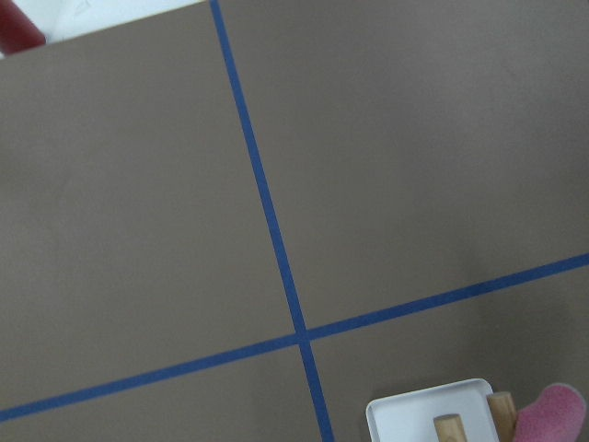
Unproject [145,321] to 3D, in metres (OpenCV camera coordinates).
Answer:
(-0.138, 0.091, 0.398)

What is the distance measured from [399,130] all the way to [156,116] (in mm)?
256

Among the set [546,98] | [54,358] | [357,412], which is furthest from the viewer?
[546,98]

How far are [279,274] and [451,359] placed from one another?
0.17m

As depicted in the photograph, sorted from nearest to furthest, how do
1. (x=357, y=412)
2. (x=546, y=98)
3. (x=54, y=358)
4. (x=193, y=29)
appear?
(x=357, y=412) → (x=54, y=358) → (x=546, y=98) → (x=193, y=29)

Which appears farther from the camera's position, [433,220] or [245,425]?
[433,220]

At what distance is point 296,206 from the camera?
1.373 feet

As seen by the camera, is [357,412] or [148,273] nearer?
[357,412]

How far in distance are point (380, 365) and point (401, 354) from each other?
0.02 meters

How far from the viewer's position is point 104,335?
397 millimetres

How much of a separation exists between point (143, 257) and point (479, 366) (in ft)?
1.05

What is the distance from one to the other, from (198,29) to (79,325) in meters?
0.34

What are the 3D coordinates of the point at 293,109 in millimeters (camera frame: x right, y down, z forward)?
(-2, -120, 449)

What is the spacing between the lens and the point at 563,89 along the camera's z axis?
432mm

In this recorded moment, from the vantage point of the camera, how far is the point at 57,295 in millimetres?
412

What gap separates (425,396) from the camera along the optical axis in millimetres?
360

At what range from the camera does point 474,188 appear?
0.41 metres

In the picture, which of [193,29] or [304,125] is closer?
[304,125]

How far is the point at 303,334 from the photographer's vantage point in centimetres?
38.4

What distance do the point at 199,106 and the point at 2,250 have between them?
24.7 centimetres

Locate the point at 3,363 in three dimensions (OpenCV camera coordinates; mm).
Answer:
(-272, 130, 397)

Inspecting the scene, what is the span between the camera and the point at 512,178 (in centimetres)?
41.0

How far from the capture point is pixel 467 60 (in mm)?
450
